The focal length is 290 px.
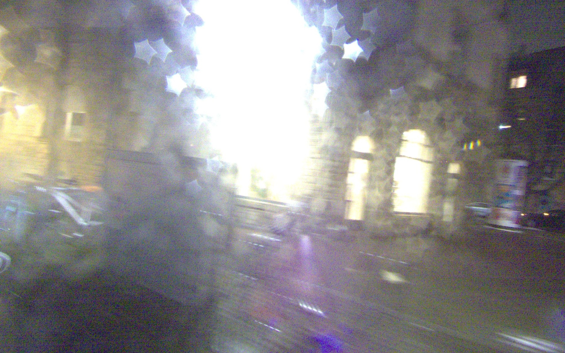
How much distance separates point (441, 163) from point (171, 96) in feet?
31.4

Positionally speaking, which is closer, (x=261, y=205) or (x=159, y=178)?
(x=159, y=178)

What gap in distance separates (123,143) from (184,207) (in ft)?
27.2

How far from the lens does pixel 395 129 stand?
334 inches

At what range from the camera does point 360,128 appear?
7.45m

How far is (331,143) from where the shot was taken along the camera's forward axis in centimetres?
708

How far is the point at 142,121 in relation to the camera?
31.5 ft

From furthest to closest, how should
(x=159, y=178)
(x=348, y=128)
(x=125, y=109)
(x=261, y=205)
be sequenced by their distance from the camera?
(x=125, y=109) > (x=261, y=205) > (x=348, y=128) > (x=159, y=178)

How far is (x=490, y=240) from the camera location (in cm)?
1051

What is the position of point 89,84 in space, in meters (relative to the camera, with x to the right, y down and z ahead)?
(-6.93, -3.43, 10.32)

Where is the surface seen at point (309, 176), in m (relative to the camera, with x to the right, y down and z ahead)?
(0.64, -0.18, 7.23)

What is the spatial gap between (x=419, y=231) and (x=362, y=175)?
3.16 metres

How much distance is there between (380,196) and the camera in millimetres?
8453

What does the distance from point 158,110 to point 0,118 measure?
26.1 ft

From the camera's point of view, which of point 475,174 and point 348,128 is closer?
point 348,128

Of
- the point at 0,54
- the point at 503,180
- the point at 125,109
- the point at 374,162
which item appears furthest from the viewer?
the point at 503,180

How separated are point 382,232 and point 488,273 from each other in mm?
3022

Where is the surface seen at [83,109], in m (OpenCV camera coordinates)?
(-7.36, -2.64, 10.65)

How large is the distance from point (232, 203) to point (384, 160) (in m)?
6.24

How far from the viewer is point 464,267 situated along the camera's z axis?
6.07m

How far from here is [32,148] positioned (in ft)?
35.5

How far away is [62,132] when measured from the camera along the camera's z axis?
649 cm

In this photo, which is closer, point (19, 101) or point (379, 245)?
point (379, 245)
